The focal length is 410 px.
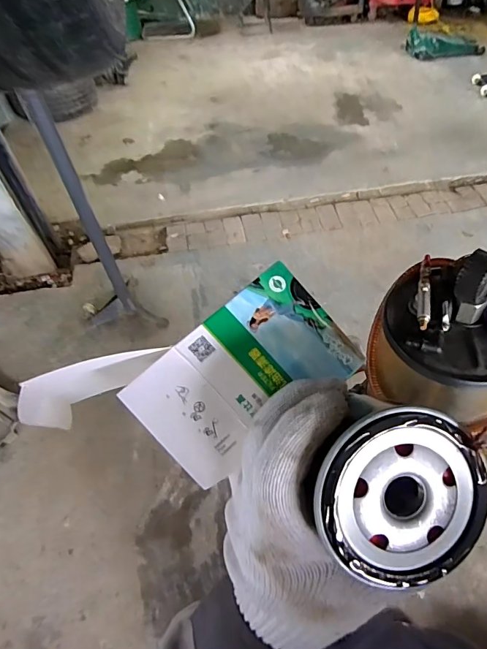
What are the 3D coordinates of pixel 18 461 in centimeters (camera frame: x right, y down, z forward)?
(-94.5, 59.0, 177.7)

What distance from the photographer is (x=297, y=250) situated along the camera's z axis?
2.523 m

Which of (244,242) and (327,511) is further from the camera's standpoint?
(244,242)

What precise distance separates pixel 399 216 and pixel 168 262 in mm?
1485

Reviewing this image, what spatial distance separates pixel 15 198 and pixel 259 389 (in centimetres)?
247.0

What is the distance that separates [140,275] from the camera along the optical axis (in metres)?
2.466

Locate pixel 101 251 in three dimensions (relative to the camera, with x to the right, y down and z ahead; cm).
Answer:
(-63.2, -31.0, 200.1)

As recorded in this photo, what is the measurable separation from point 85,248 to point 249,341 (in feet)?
8.647

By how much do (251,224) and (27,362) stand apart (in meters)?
1.523

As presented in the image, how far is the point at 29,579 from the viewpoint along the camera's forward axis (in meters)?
1.439

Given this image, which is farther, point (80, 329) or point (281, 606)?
point (80, 329)

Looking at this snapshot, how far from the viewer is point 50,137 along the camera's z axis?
156.8cm

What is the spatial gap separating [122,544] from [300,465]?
1.617m

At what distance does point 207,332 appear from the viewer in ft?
0.768

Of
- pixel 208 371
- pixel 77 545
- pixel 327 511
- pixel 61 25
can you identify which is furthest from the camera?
pixel 77 545

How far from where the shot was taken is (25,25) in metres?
0.409

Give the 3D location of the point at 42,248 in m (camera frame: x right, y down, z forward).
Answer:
(-1.106, -0.400, 2.496)

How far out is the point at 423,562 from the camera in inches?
6.11

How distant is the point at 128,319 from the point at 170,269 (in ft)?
1.271

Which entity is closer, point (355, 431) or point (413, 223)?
point (355, 431)

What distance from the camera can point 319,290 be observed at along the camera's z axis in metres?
2.232

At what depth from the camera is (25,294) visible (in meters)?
2.478

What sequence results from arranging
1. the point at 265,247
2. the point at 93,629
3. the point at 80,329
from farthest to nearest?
1. the point at 265,247
2. the point at 80,329
3. the point at 93,629
